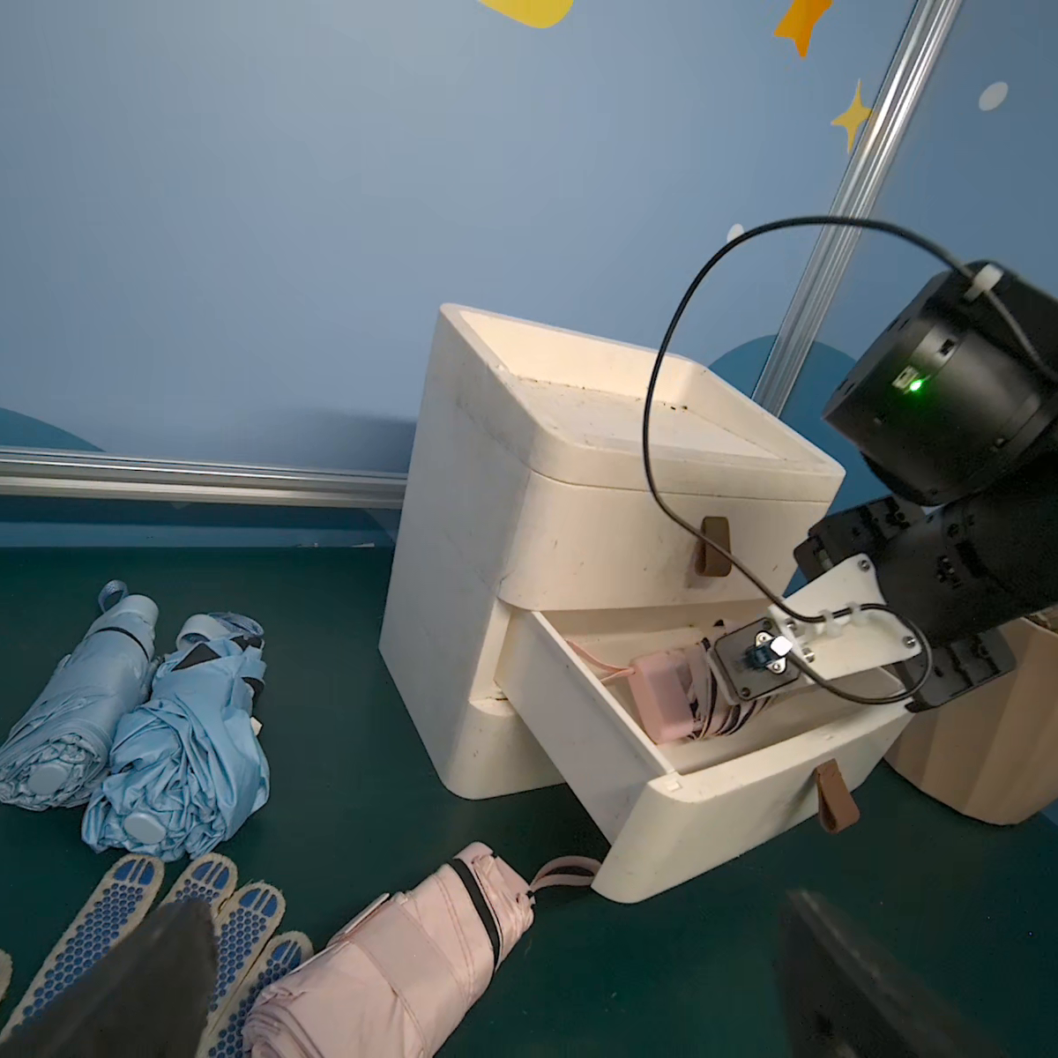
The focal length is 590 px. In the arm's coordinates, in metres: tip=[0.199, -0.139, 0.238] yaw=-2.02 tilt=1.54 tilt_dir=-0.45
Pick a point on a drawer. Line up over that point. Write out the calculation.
Drawer: at (688, 802)
Going straight down, the gripper lands: below the image
Offset right in the image ≈ 0.115 m
Offset up in the image ≈ 0.130 m
Image right, in the arm's axes = (cos(yaw), sin(yaw)) = (cos(-2.02), sin(-2.02)) = (-0.434, -0.901)
Image up, in the arm's axes = (-sin(yaw), cos(yaw)) = (0.901, -0.434)
Move = offset right × image right + offset up × image up = 0.115 × (-0.434, -0.901) + 0.130 × (0.901, -0.434) = (0.067, -0.160) m
Target = tip + move = (0.199, -0.139) + (0.067, -0.160) = (0.266, -0.299) m
Distance to move = √(0.067² + (-0.160)²) = 0.173 m
Lined up to begin with (within 0.02 m)? 0.173 ≥ 0.02, so no
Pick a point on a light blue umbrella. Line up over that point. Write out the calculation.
Light blue umbrella: at (53, 758)
Going straight down, the gripper lands: below the image
Offset right in the image ≈ -0.192 m
Offset up in the image ≈ 0.174 m
Image right, in the arm's axes = (cos(yaw), sin(yaw)) = (cos(-2.02), sin(-2.02)) = (-0.434, -0.901)
Image up, in the arm's axes = (-sin(yaw), cos(yaw)) = (0.901, -0.434)
Move = offset right × image right + offset up × image up = -0.192 × (-0.434, -0.901) + 0.174 × (0.901, -0.434) = (0.240, 0.097) m
Target = tip + move = (0.199, -0.139) + (0.240, 0.097) = (0.439, -0.042) m
Distance to move = √(0.240² + 0.097²) = 0.259 m
Lined up to begin with (within 0.02 m)? 0.259 ≥ 0.02, so no
